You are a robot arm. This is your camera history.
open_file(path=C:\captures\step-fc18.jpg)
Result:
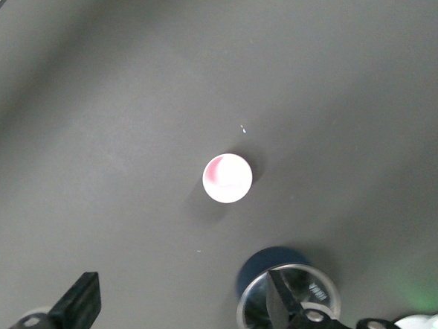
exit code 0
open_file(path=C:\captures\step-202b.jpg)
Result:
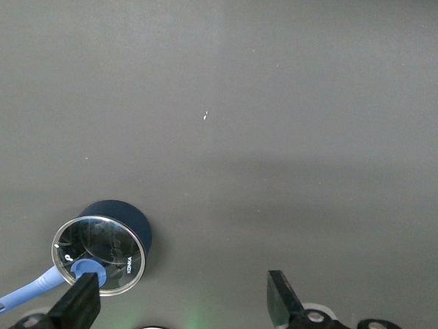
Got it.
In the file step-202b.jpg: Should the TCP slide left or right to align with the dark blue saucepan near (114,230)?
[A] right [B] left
B
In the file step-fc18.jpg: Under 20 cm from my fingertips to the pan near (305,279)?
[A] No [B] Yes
A
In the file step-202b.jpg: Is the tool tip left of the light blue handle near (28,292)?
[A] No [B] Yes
A
